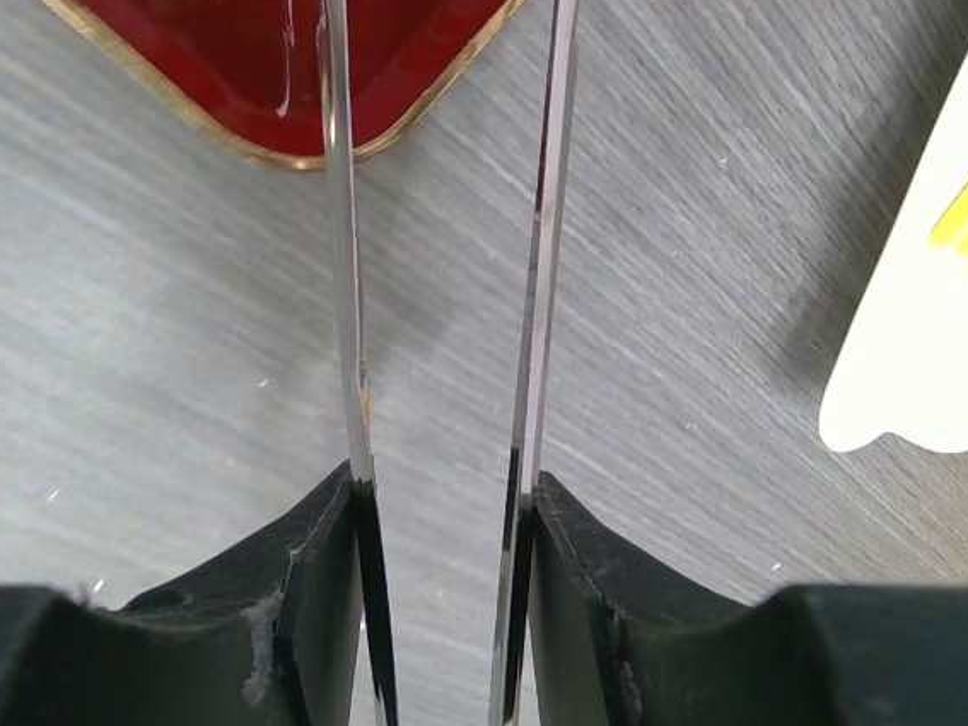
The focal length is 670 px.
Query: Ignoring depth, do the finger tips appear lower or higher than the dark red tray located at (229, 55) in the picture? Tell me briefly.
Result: The finger tips are lower in the picture.
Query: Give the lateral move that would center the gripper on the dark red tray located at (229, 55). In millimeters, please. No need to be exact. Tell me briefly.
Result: Approximately 45 millimetres to the left.
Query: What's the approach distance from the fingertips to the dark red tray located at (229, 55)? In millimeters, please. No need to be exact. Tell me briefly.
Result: 61 millimetres in the pointing direction.
